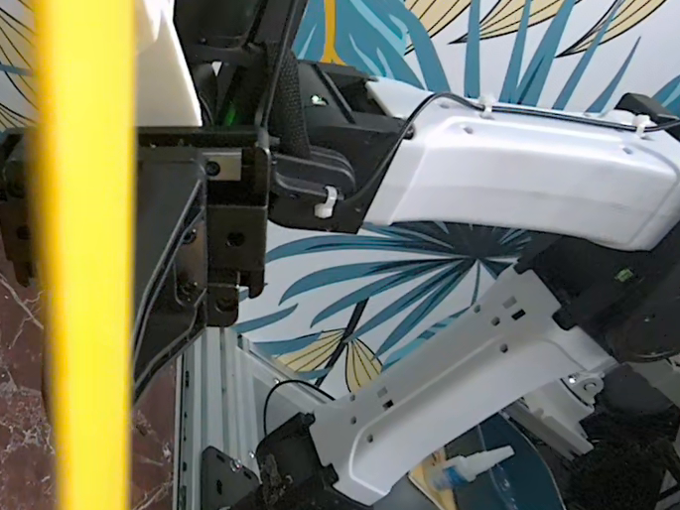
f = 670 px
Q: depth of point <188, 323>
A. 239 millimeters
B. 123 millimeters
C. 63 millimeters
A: A.
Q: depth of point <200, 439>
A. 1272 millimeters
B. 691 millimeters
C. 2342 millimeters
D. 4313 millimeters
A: B.
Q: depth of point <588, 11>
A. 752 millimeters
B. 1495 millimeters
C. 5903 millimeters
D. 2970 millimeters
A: A.
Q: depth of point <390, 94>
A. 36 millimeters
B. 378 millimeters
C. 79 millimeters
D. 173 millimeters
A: B.
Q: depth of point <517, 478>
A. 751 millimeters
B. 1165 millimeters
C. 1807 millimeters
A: B.
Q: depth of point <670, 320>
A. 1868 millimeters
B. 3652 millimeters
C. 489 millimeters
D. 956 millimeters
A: C.
